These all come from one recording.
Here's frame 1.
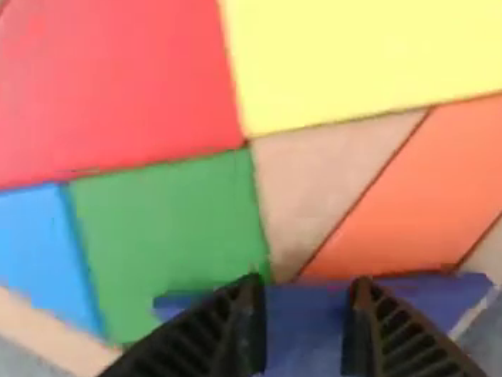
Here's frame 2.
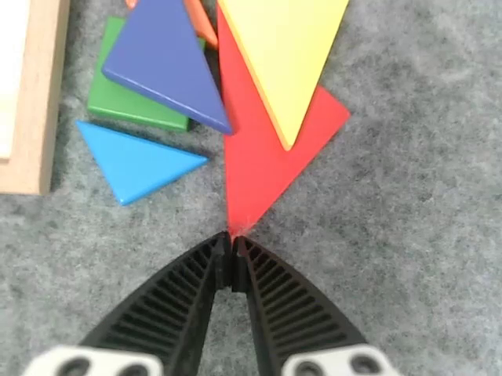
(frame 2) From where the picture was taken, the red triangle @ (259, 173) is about 5 in away.
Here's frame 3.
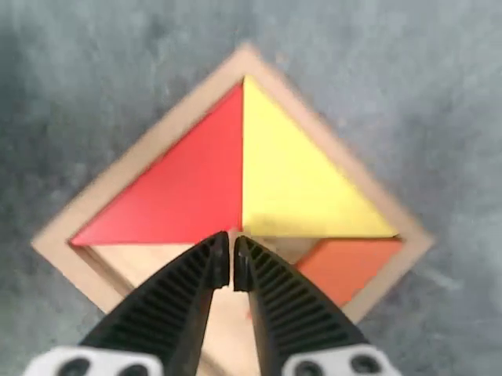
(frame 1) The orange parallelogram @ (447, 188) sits 5 in from the camera.
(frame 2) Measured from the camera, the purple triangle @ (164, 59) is 5 in away.
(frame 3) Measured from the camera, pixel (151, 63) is 6 in away.
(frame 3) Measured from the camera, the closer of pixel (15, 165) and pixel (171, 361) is pixel (171, 361).
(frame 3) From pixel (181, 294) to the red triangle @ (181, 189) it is 2 in.
